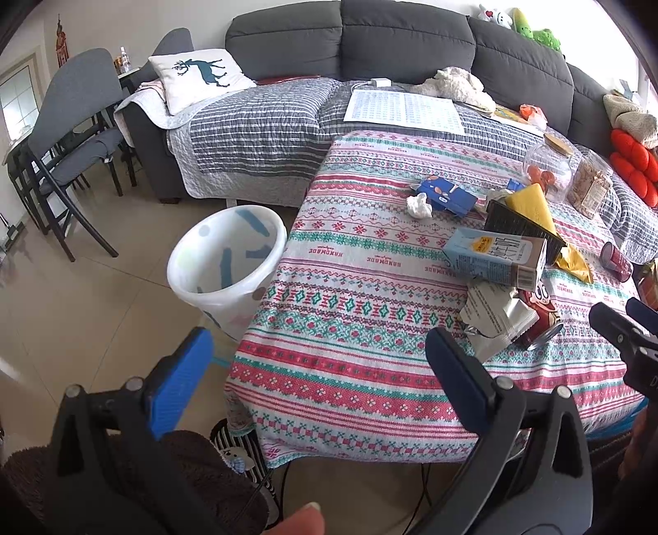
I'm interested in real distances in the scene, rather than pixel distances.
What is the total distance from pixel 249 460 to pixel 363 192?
0.499 meters

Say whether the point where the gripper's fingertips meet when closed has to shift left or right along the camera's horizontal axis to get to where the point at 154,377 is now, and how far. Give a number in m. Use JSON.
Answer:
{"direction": "left", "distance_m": 0.056}

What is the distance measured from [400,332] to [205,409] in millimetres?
478

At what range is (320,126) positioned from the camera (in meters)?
0.575

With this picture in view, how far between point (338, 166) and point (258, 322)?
0.321m

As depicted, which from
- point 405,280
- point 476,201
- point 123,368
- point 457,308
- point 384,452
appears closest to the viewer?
point 384,452

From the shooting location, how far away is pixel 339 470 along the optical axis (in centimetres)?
38.7

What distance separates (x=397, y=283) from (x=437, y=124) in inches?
17.70

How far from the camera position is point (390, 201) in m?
0.368

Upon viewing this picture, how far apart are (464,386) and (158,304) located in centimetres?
78.2

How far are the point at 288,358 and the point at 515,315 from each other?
0.224 meters

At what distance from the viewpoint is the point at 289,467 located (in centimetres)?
39.4

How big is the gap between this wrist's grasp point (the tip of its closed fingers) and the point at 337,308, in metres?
0.124

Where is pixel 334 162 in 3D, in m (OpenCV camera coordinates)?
(0.030, -0.183, 0.456)

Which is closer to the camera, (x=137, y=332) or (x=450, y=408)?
(x=450, y=408)

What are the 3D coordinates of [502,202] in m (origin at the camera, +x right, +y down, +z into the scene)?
(0.268, -0.083, 0.292)

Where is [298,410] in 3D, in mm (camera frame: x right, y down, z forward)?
(-17, 129, 187)

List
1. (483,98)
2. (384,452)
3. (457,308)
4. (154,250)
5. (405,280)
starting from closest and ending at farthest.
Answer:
(384,452) → (457,308) → (405,280) → (483,98) → (154,250)

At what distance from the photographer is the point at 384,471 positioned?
37.6 centimetres

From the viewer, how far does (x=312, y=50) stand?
796 mm

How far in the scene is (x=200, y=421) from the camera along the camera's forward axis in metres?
0.432

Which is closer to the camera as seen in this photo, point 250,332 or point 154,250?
point 250,332

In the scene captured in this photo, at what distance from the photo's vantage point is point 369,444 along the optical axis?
0.549ft

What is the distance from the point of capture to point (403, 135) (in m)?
0.507

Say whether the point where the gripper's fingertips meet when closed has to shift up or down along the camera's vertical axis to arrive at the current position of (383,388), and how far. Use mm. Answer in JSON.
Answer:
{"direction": "down", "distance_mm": 78}

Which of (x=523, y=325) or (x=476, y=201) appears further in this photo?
(x=476, y=201)

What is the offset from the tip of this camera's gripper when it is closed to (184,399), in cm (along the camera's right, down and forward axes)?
(-5.0, 1.8, -5.6)
